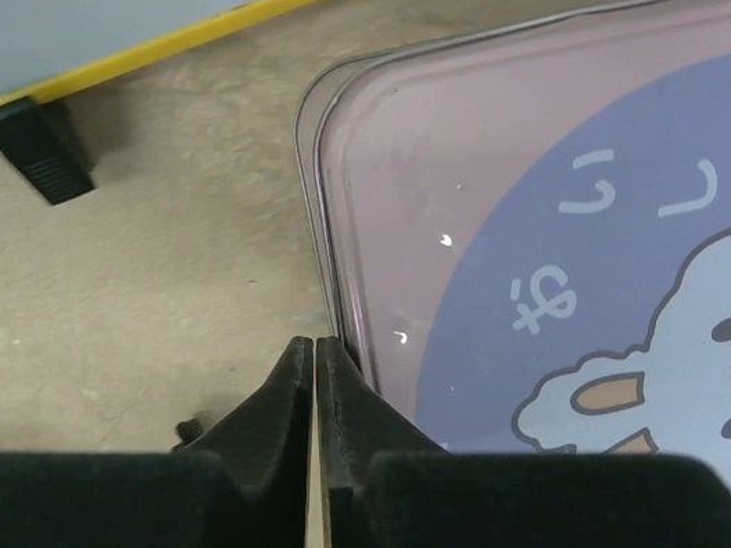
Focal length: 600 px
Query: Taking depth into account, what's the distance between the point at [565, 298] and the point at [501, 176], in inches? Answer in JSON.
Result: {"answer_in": 1.5}
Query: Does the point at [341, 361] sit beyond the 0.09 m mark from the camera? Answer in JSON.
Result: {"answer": true}
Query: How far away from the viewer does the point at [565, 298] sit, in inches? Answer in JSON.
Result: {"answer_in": 6.5}
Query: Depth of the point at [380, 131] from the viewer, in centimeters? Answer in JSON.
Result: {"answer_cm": 14.9}
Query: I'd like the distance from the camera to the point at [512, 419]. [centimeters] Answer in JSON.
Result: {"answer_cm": 16.9}
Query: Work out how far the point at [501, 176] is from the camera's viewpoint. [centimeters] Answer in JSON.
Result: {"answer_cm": 15.4}
